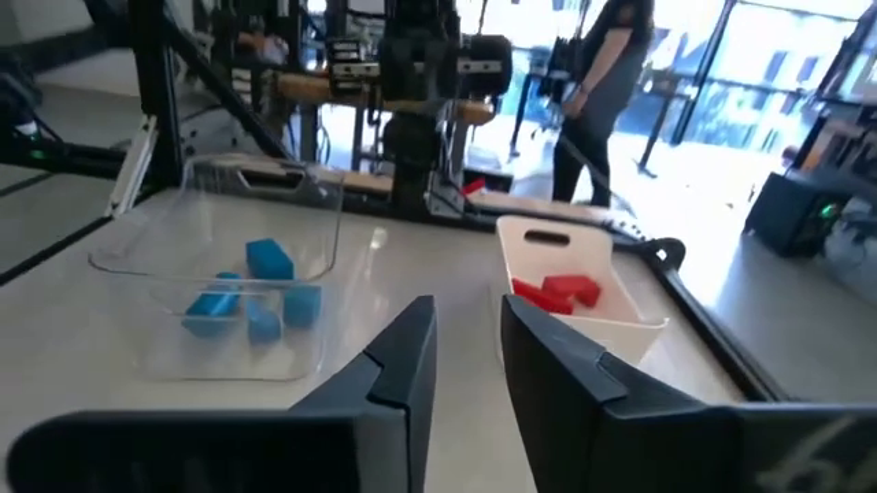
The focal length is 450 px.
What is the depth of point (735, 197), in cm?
369.2
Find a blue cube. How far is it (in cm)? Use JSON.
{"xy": [263, 321], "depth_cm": 40.7}
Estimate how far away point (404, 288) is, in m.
0.515
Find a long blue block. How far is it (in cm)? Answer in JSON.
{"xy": [214, 327], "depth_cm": 39.2}
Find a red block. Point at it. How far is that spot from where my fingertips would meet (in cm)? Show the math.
Where the fingertips would meet: pixel (479, 318), depth ≈ 10.9 cm
Red block: pixel (565, 286), depth ≈ 50.2 cm
Ahead = object depth − fingertip depth = 50.2 − 10.9 = 39.3 cm
Right of the fingertips ≈ 13.5 cm
Down from the fingertips ≈ 3.1 cm
Total distance = √(ahead² + right² + down²) = √(39.3² + 13.5² + 3.1²) = 41.7 cm
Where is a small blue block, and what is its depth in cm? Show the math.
Pixel: (269, 262)
Edge pixels: (247, 259), (291, 259)
Apparent span = 291 − 247 = 44 px
Actual span ≈ 4.7 cm
Depth = focal length × actual span ÷ apparent span = 450 × 4.7 ÷ 44 = 48.1 cm
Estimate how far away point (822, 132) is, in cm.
315.8
